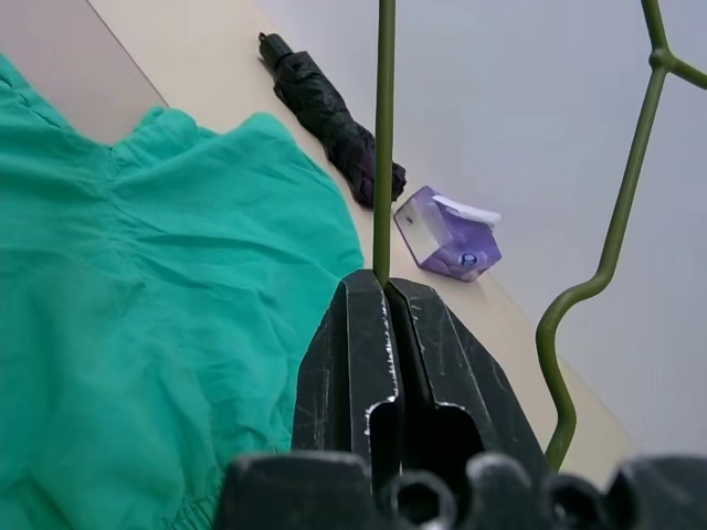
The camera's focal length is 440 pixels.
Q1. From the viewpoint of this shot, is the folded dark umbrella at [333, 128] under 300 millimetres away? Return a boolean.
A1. False

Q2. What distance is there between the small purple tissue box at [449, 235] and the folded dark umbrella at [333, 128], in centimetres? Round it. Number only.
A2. 20

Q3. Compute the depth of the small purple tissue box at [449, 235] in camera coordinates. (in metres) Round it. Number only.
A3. 0.51

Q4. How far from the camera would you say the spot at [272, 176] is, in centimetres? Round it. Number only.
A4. 39

